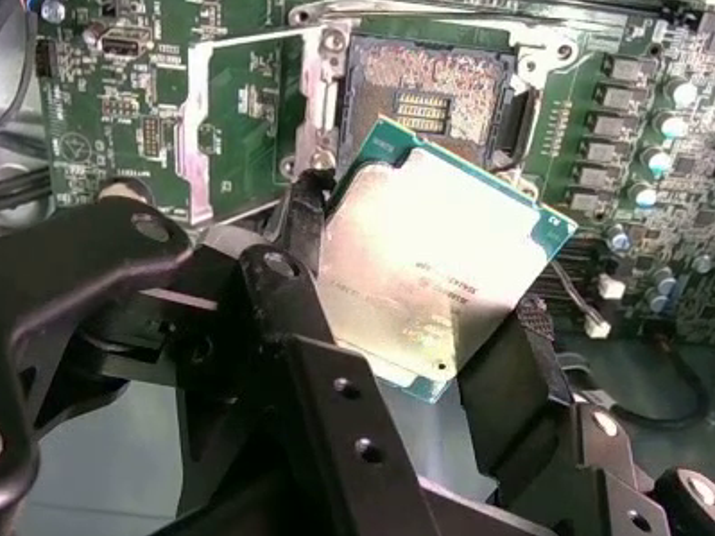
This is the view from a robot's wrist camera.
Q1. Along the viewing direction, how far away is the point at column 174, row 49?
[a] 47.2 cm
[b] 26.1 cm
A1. [b]

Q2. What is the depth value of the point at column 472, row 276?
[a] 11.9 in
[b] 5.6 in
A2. [b]

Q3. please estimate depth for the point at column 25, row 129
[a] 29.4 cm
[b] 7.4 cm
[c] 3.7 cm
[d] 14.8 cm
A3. [a]

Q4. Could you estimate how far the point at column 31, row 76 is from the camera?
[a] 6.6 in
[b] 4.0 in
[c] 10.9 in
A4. [c]

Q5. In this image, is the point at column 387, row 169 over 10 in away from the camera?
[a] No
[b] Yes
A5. [a]

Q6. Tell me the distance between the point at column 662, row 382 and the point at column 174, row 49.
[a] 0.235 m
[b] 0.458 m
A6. [a]

